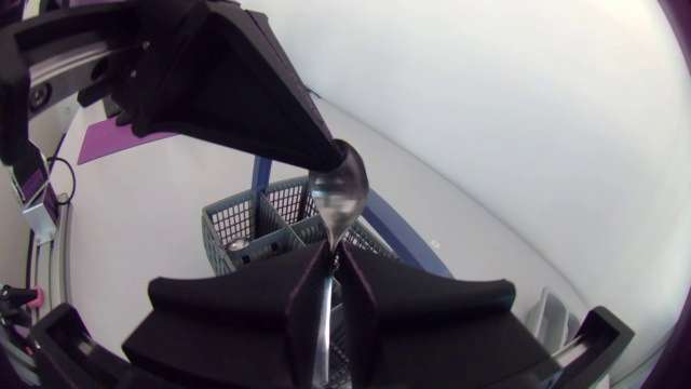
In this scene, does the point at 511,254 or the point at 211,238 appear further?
the point at 511,254

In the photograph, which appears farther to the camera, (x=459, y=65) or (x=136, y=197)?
(x=459, y=65)

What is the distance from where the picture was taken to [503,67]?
461 millimetres

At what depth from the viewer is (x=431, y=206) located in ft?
1.769

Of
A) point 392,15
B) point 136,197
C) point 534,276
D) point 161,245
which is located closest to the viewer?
point 161,245

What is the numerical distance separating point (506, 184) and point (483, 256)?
9.11 inches

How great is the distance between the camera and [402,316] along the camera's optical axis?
0.038 m

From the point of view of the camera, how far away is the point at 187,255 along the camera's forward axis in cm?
30.3

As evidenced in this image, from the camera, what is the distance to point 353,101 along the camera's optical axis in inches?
33.77

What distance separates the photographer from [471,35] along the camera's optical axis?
49.2 cm

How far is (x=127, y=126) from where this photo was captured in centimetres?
50.9

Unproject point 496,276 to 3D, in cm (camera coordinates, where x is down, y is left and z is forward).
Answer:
(19.2, -32.8, 39.8)

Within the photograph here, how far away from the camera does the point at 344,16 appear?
2.512ft

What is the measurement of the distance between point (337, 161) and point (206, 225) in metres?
0.195

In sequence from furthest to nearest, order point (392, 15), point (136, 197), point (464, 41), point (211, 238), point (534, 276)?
1. point (392, 15)
2. point (464, 41)
3. point (534, 276)
4. point (136, 197)
5. point (211, 238)

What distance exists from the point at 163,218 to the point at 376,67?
0.737m

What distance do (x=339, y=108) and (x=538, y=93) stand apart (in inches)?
27.22

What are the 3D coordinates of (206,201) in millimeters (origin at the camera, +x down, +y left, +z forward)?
(34, 230, 396)

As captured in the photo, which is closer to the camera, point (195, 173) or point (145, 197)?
point (145, 197)

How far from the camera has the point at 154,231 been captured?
0.312 m

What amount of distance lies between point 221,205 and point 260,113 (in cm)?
21.2

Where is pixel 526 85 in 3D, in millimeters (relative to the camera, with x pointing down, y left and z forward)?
(-236, -467, 432)

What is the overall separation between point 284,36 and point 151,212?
3.445 ft
